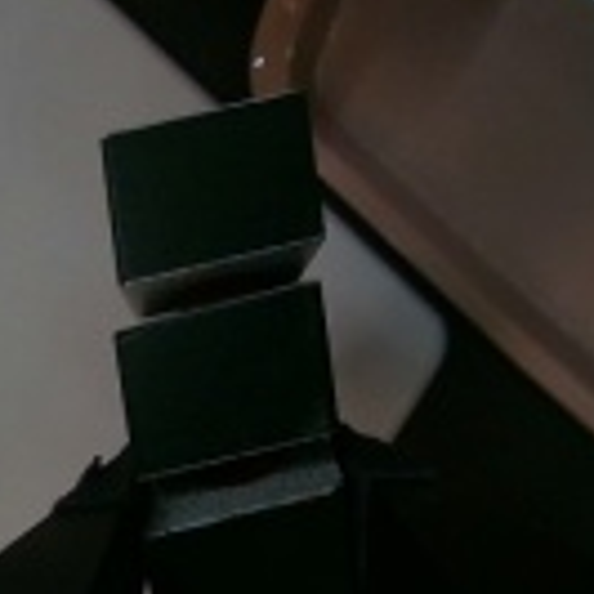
(1) Quick sanity check: the sushi roll near (216, 288) more than 5.2 centimeters out from the camera? Format: JSON
Solution: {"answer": true}
(2) What's the depth of pixel (413, 212) in this frame? I need it in cm. Format: JSON
Solution: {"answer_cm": 22.3}
(3) How far off is pixel (319, 104) from whoever took this picture? I need it in cm. Format: JSON
Solution: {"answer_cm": 23.1}
(4) Estimate the camera's range to pixel (359, 261). I need it in cm. Format: JSON
Solution: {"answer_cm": 22.9}
(5) Using depth, how far is pixel (524, 203) from the sushi roll near (216, 288)? I need it in cm. Format: JSON
Solution: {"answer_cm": 13.0}
(6) For the log: distance between pixel (319, 104) and pixel (42, 82)? I need it in cm. Format: JSON
Solution: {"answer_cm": 10.1}
